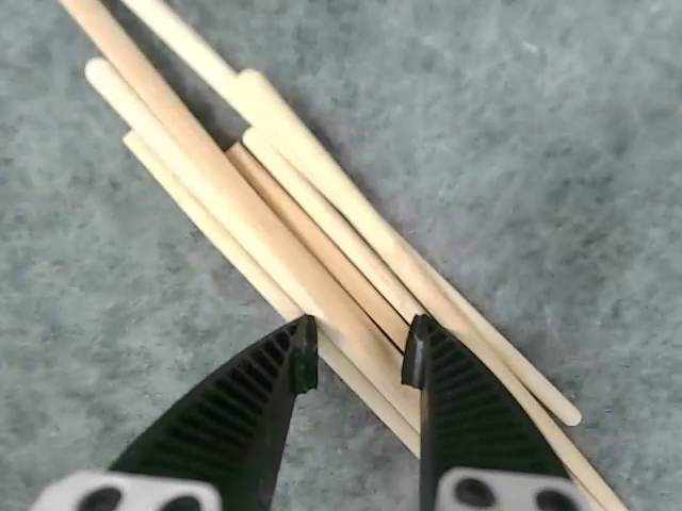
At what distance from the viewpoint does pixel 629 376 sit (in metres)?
0.161

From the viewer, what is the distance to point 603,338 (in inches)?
6.02

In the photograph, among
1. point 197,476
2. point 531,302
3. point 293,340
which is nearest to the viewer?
point 197,476

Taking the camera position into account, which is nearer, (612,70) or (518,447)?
(518,447)

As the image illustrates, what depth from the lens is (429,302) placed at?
0.138 meters

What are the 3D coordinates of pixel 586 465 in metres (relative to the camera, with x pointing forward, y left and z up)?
(0.166, -0.086, -0.074)

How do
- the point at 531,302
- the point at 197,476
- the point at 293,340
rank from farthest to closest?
the point at 531,302 → the point at 293,340 → the point at 197,476

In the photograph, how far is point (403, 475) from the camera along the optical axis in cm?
16.9

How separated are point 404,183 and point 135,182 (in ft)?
0.223

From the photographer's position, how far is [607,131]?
12.4 centimetres

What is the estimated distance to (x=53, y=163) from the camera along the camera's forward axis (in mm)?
118

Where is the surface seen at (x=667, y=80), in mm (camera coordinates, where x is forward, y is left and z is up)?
(119, -81, 42)

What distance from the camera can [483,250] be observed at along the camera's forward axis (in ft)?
0.449

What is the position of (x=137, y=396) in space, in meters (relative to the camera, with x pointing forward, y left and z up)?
(0.150, 0.061, -0.045)

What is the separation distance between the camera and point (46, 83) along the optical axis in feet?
0.361

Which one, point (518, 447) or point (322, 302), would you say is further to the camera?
point (322, 302)

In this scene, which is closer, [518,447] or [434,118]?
[518,447]

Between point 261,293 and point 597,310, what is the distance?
0.333 ft

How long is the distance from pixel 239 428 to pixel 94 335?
72mm

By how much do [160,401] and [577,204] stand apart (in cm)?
13.6

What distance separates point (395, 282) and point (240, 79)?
0.067 metres

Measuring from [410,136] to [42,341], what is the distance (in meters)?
0.118

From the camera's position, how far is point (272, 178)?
12.6cm
